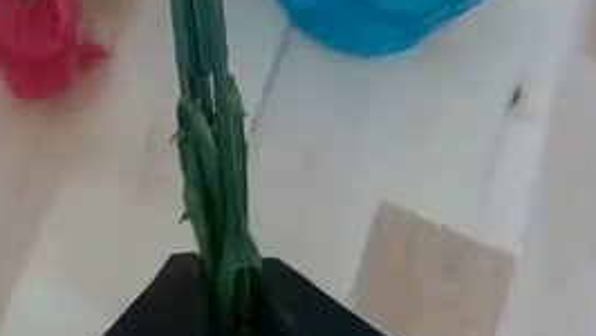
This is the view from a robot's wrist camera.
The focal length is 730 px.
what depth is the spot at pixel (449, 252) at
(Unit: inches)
8.9 inches
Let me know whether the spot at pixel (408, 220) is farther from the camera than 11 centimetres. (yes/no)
Yes
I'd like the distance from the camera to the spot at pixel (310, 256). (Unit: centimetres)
20.9 centimetres
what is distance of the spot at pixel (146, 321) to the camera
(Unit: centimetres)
8.1 centimetres
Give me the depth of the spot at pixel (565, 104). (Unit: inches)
9.9 inches
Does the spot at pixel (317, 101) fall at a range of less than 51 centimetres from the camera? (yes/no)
Yes
